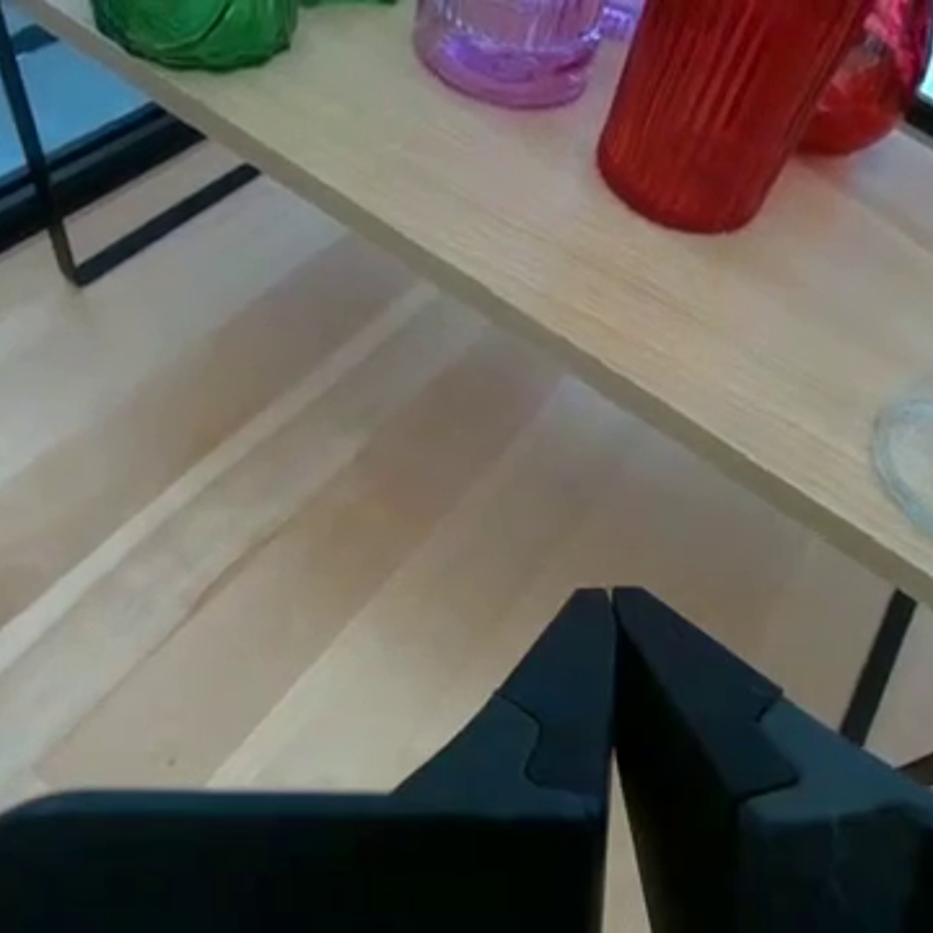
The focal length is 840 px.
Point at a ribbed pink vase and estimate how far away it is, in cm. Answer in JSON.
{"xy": [509, 50], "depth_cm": 27.3}
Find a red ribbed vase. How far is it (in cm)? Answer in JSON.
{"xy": [734, 60], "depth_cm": 23.1}
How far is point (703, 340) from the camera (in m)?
0.245
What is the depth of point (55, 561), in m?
0.317
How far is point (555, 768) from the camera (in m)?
0.061
